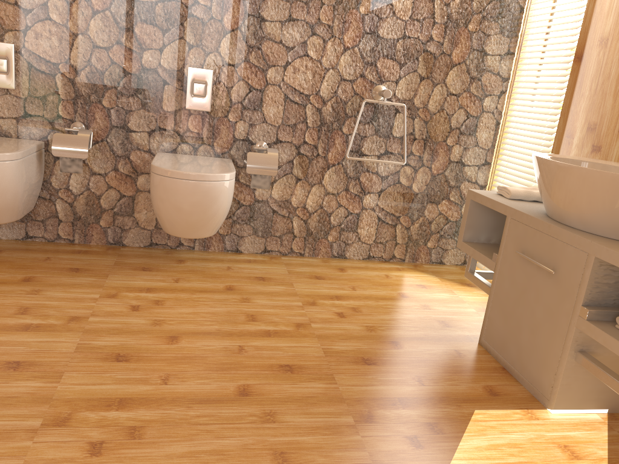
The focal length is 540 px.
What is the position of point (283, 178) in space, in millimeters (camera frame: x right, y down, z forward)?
(-135, -281, 2815)

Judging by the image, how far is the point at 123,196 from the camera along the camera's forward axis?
2684 millimetres

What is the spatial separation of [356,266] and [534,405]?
133 centimetres

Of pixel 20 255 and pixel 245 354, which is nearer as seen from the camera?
pixel 245 354

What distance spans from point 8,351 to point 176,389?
1.84 feet

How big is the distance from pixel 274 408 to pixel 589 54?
203 cm

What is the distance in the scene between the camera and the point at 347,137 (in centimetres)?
282

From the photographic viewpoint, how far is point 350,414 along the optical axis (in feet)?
5.16

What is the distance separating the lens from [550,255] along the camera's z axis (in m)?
1.77

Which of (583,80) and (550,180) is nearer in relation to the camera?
(550,180)

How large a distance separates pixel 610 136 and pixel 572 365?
3.47ft

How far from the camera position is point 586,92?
2.36 meters

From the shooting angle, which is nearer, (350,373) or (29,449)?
(29,449)

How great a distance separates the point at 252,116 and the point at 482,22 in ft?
4.25

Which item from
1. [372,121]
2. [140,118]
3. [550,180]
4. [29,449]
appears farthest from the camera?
[372,121]

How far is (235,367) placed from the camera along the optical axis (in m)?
1.75

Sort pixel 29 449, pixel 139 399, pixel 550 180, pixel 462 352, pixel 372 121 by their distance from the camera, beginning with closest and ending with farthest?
pixel 29 449 → pixel 139 399 → pixel 550 180 → pixel 462 352 → pixel 372 121

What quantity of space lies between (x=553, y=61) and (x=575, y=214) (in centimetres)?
123

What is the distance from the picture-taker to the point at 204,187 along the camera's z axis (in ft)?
7.37

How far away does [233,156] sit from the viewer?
273 centimetres

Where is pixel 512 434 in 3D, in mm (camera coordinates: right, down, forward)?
(598, 597, 1577)

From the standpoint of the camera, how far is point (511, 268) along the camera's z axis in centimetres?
198

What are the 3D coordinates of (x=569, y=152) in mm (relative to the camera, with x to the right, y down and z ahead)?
(1186, -362, 2443)
